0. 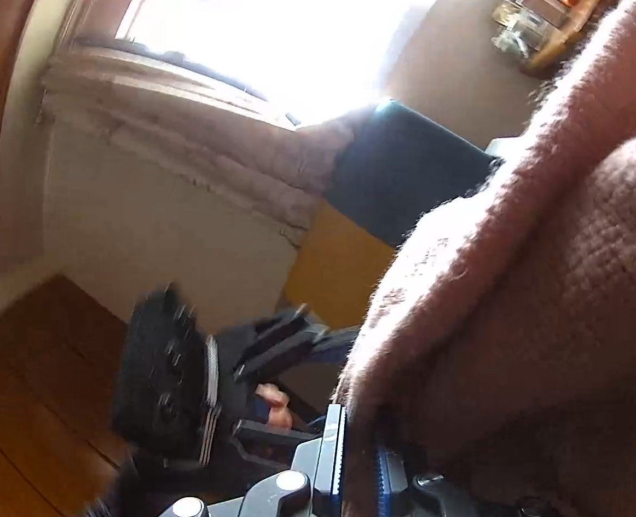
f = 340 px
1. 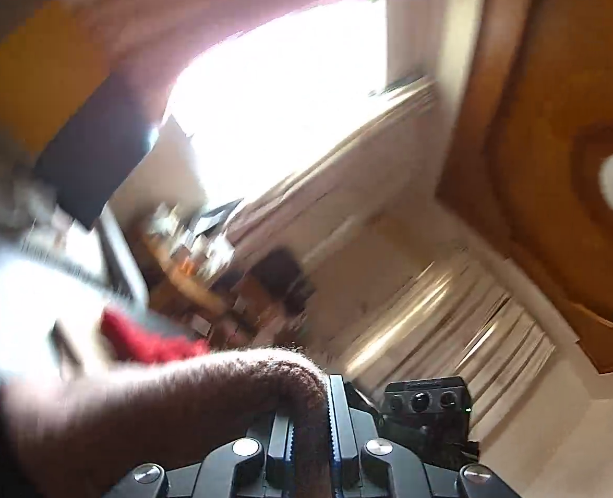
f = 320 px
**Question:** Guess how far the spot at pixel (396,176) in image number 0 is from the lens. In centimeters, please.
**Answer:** About 99.4cm from the camera.

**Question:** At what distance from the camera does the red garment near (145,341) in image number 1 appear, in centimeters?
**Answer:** Somewhere near 56.6cm.

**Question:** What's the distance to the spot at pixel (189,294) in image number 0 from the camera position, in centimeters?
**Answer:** About 162.3cm.

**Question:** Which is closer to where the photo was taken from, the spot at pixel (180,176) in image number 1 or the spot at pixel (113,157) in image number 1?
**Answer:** The closer one is the spot at pixel (113,157) in image number 1.

